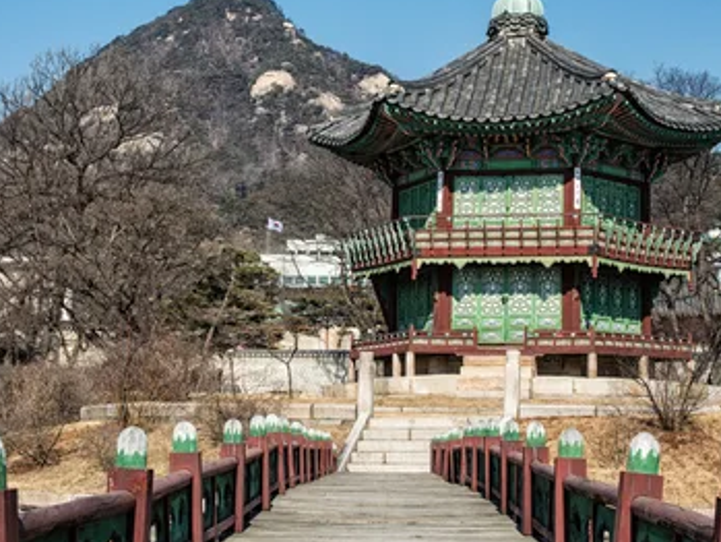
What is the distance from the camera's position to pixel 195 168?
5428 cm

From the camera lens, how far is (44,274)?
4998 cm

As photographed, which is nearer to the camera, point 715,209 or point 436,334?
point 436,334

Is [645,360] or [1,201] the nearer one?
[645,360]

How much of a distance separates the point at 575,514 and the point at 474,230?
29.0 m

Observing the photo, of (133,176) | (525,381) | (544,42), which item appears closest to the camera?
(525,381)

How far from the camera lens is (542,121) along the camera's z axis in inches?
1540

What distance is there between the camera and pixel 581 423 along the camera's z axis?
30664mm

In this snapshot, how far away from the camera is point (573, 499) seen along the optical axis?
457 inches

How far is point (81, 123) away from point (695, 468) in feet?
119

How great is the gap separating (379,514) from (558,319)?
24517 millimetres

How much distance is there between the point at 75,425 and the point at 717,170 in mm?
34484

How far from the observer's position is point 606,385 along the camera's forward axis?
38.3 m

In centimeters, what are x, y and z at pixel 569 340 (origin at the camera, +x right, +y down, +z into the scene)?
(563, 187, 3981)

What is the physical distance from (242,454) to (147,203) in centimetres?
3629

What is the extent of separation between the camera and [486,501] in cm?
1915

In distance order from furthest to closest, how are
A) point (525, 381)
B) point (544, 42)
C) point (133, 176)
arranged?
point (133, 176)
point (544, 42)
point (525, 381)

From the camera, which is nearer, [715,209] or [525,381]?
[525,381]

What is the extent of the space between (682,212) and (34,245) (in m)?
23.8

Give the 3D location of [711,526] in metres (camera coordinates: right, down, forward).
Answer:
(1.66, 1.21, 7.01)

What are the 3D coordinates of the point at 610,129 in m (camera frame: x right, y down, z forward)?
(6.83, -3.88, 40.28)

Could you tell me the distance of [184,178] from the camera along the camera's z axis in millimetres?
53707

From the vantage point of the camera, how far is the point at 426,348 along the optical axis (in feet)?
133
